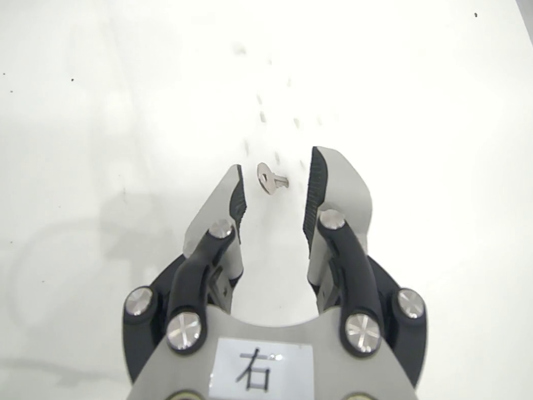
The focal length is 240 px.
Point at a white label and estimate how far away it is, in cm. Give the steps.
Pixel: (249, 370)
Edge pixels: (213, 367), (313, 376)
Apparent size = sqrt((313 - 213)^2 + (376 - 367)^2) = 100 px
Physical size ≈ 2.1 cm
Distance from the camera = focal length * physical size / apparent size = 240 * 2.1 / 100 = 5.0 cm
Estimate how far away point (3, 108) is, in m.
0.14
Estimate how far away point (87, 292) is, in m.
0.13
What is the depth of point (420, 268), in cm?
17.4
